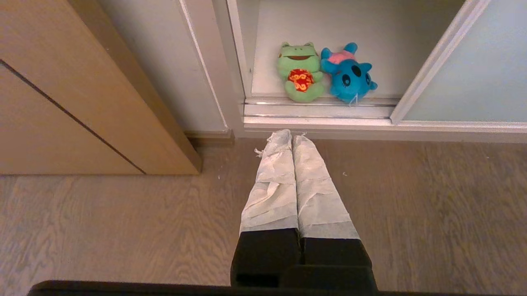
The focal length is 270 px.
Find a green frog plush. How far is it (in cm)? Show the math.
Location: (299, 60)
Opposite edges: (295, 45), (306, 102)
Size in the image = √((306 - 295)² + (102 - 45)²) = 58 px
Real size ≈ 16.6 cm
Depth = focal length · real size / size in the image = 270 · 16.6 / 58 = 77.3 cm
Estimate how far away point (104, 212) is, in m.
0.754
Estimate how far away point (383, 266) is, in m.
0.651
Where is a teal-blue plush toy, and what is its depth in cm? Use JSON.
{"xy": [352, 83], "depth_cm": 69.1}
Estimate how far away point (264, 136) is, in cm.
80.3
